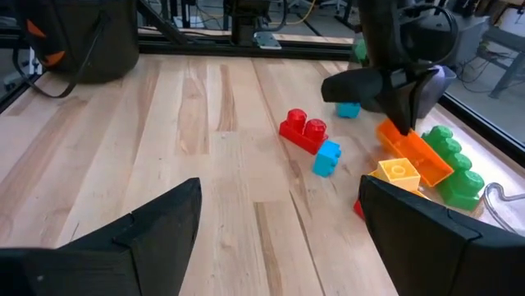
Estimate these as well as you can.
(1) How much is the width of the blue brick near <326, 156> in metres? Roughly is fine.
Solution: 0.03
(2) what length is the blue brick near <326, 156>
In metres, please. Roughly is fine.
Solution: 0.04
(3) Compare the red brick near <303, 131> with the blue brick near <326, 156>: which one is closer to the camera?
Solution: blue brick
